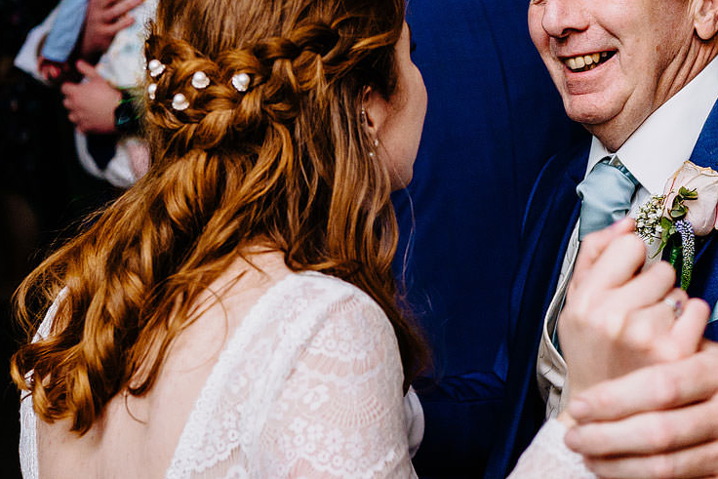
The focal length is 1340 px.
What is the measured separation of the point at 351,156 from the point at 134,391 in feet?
0.93

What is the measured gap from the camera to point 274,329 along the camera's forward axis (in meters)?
1.02

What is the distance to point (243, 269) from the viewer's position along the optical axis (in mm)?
1094

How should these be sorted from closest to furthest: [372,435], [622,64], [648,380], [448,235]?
[648,380], [372,435], [622,64], [448,235]

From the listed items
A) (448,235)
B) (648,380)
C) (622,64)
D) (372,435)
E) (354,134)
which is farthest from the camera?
(448,235)

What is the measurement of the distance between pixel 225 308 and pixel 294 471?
163mm

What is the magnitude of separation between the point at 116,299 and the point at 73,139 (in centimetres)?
583

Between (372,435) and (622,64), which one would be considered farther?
(622,64)

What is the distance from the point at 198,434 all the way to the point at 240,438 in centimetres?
3

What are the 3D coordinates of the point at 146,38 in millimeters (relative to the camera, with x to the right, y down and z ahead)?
(-195, -184, 1227)

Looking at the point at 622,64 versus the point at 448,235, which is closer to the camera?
the point at 622,64

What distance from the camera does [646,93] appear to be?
4.78 feet

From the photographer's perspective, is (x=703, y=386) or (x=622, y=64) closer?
(x=703, y=386)

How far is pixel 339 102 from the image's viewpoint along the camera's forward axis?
117cm

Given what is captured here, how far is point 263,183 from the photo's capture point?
44.4 inches

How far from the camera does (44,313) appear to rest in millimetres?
1265

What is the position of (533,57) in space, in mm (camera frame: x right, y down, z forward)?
(299, -314, 2328)

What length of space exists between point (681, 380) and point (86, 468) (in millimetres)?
583

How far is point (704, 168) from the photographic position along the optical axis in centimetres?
132

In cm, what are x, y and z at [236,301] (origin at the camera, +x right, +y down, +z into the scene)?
(-10, 5, 107)

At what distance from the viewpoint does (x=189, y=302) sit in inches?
43.0

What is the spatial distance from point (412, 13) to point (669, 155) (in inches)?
38.5

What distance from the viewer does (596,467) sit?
2.60 feet
